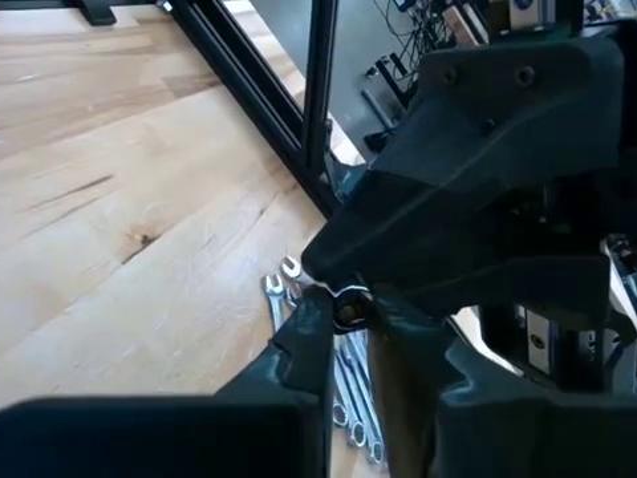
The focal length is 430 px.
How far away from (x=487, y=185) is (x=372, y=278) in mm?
37

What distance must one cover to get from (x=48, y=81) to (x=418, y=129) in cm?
27.3

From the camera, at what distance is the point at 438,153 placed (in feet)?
0.379

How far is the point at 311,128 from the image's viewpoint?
436 mm

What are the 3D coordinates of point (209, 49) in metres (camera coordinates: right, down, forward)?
(-0.110, -0.190, 0.428)

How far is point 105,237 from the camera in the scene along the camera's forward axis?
0.266m

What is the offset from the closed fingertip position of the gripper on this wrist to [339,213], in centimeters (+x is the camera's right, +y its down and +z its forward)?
(0.0, -2.5, 0.6)

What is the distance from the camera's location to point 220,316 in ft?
1.011

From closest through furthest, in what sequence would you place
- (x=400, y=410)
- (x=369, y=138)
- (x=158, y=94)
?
(x=400, y=410) → (x=158, y=94) → (x=369, y=138)

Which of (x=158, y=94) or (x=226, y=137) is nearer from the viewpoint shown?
(x=158, y=94)

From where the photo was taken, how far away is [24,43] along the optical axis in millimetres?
281

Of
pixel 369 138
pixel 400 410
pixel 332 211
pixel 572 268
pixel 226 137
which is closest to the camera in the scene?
pixel 400 410

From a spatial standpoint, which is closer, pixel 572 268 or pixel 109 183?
pixel 572 268

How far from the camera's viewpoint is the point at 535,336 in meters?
0.172

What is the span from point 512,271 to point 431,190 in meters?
0.040

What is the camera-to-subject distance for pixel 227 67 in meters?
0.431

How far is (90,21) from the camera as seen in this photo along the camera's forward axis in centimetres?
33.4

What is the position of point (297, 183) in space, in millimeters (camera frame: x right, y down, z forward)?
(-22, -59, 464)

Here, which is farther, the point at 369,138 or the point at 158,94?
the point at 369,138

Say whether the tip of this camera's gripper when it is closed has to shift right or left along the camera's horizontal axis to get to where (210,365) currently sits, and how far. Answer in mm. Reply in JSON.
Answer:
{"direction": "left", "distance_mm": 77}

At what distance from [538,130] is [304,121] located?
35.3 cm

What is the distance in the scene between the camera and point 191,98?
0.390 meters

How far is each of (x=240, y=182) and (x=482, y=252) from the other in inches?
11.57

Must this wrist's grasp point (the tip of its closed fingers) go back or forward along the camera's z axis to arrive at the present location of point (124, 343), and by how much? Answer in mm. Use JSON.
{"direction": "forward", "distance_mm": 136}

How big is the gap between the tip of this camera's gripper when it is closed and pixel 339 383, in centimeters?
27.8

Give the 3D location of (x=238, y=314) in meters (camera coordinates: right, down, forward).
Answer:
(-0.060, 0.056, 0.322)

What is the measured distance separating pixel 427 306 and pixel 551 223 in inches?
1.90
